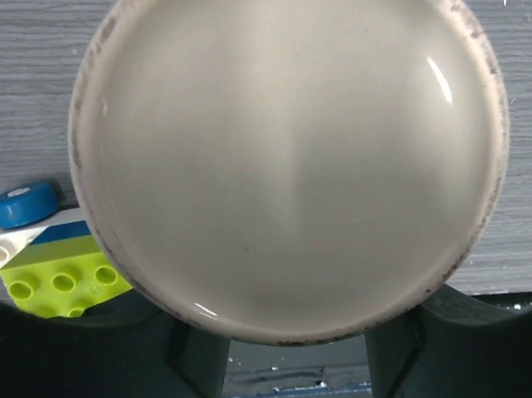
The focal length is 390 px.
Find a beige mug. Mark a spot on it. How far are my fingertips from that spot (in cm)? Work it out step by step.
Where the fingertips would meet: pixel (296, 243), depth ≈ 14.9 cm
Beige mug: pixel (288, 112), depth ≈ 6.9 cm
Forward = object depth − fingertip depth = 6.9 − 14.9 = -8.0 cm
Right of the fingertips ≈ 0.0 cm
Down from the fingertips ≈ -3.3 cm
Total distance = √(forward² + right² + down²) = √((-8.0)² + 0.0² + (-3.3)²) = 8.7 cm
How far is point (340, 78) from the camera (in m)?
0.07
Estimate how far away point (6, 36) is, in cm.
17.2
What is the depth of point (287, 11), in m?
0.07
